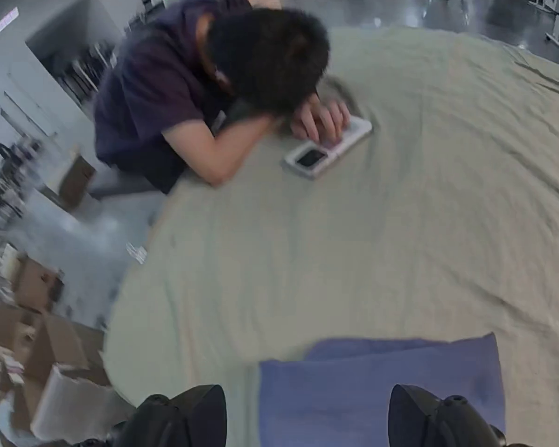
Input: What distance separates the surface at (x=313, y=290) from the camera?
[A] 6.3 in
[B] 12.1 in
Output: B
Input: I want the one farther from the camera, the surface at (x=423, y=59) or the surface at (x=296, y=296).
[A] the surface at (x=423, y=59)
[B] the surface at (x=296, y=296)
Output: A
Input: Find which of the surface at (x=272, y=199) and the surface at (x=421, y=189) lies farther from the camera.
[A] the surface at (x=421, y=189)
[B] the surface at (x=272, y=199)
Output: B
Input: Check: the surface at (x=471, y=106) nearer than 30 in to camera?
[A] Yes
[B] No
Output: A
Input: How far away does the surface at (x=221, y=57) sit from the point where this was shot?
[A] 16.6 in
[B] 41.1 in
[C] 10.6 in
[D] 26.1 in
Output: A
